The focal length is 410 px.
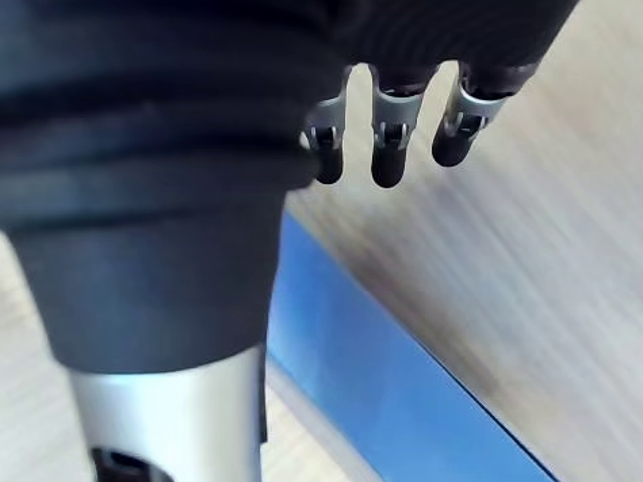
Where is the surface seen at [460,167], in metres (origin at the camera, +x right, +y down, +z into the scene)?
(0.056, -0.030, 0.168)

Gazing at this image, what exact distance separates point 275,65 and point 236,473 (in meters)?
0.059

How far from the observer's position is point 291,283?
0.141 metres

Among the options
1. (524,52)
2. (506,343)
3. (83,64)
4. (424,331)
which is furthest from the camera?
(424,331)

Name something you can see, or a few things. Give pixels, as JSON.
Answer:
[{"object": "flat blue folder", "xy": [409, 421]}]

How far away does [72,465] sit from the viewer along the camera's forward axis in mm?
278

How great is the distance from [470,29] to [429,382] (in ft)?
0.330

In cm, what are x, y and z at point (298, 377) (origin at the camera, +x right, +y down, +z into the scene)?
(-0.8, 4.5, 13.1)

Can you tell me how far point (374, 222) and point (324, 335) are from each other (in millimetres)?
96

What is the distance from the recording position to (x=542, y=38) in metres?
0.075

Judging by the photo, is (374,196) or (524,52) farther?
(374,196)

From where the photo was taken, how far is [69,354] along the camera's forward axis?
58 millimetres

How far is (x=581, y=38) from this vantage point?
5.48 inches

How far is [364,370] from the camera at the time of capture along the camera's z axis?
13.0 centimetres

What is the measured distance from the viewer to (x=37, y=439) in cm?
27.9

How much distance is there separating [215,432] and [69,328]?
2.5 cm

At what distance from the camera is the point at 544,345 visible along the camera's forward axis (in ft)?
0.590

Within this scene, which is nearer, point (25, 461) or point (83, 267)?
point (83, 267)
